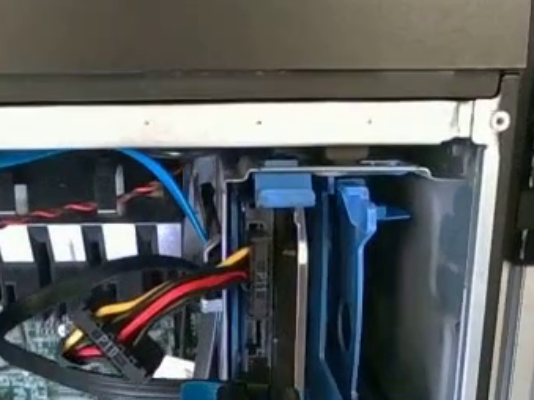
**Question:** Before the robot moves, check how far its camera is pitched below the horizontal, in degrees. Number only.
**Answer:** 79

